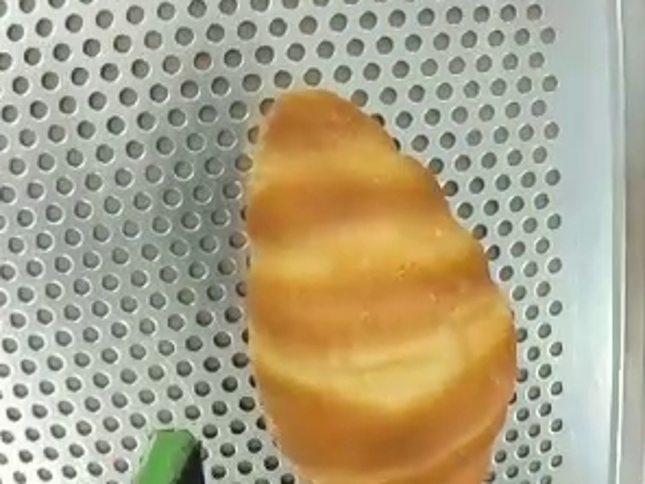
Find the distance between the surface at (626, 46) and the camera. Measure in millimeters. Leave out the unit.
215

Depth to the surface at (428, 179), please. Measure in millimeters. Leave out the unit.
192

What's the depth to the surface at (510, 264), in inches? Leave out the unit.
9.0

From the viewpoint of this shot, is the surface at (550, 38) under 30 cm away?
Yes

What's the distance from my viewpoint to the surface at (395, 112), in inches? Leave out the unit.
8.4

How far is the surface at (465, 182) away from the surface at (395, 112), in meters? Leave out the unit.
0.029

